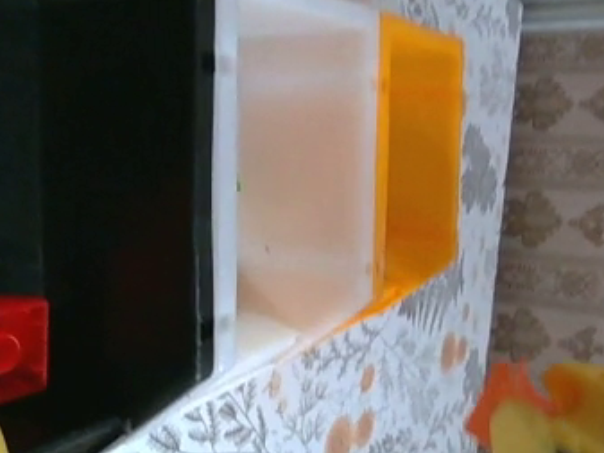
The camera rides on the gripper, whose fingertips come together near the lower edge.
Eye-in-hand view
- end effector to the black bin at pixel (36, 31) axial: 18.8 centimetres
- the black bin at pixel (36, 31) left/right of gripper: Left
